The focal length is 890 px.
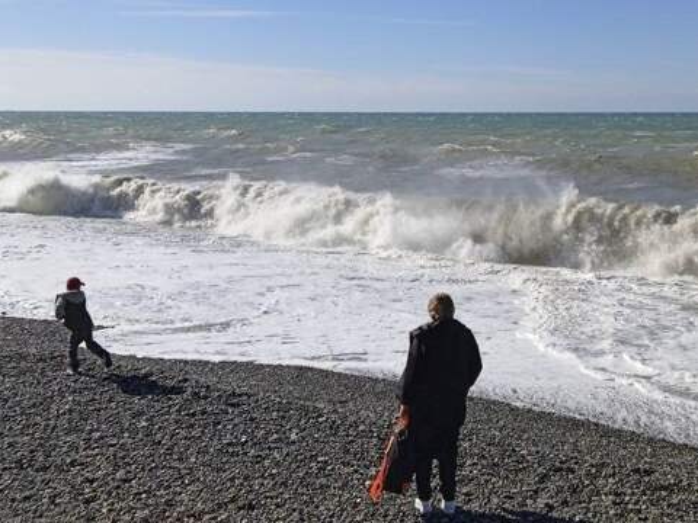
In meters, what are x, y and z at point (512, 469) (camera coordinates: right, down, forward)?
(1.25, 1.60, 6.82)

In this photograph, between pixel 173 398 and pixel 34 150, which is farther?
pixel 34 150

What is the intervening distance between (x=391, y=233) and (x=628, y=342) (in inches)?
410

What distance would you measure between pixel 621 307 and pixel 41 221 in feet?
56.8

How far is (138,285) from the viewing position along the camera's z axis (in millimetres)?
15204

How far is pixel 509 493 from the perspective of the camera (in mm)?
6360

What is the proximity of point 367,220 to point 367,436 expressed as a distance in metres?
15.4

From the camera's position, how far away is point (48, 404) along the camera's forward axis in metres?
8.22

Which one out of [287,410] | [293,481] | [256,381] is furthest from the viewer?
[256,381]

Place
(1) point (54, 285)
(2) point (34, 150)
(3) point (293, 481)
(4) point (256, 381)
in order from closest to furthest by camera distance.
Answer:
(3) point (293, 481)
(4) point (256, 381)
(1) point (54, 285)
(2) point (34, 150)

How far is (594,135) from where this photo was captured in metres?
52.0

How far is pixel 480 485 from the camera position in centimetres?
649

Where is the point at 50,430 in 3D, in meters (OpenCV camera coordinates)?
(-2.52, 1.43, 7.52)

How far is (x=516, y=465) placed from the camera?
6902 millimetres

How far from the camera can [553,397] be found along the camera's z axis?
370 inches

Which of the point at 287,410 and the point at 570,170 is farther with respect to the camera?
the point at 570,170

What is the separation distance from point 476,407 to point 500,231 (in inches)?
497

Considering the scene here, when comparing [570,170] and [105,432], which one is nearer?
[105,432]

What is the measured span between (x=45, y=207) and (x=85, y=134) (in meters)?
38.3

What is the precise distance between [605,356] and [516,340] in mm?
1275

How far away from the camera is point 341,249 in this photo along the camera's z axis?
823 inches

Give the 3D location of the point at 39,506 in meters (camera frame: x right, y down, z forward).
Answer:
(-2.09, 1.66, 6.05)

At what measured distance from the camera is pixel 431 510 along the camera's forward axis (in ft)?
19.3
